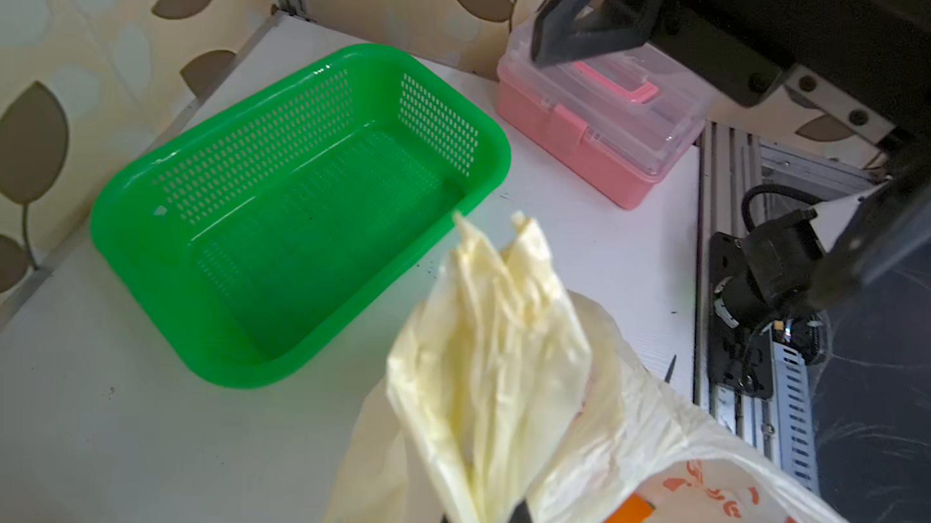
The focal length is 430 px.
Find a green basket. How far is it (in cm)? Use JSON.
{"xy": [259, 227], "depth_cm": 51.1}
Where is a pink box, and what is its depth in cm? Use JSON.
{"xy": [612, 111], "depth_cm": 52.5}
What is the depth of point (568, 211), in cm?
57.8
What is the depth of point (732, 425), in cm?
46.4
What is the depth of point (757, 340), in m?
0.502
